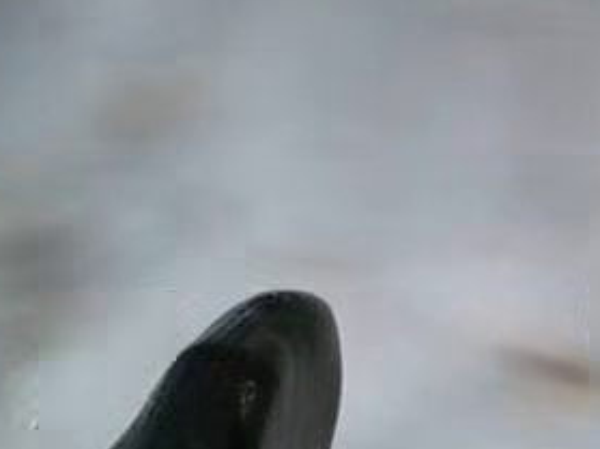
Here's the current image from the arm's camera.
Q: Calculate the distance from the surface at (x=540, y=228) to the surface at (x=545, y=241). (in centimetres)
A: 1.8 cm.
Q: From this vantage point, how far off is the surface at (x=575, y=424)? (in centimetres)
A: 80.5 cm.
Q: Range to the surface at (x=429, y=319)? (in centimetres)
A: 100.1 cm.
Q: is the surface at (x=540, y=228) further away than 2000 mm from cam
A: No.
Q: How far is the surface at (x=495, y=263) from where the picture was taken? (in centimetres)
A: 95.6 cm.
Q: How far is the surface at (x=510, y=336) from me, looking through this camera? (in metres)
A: 0.901 m.
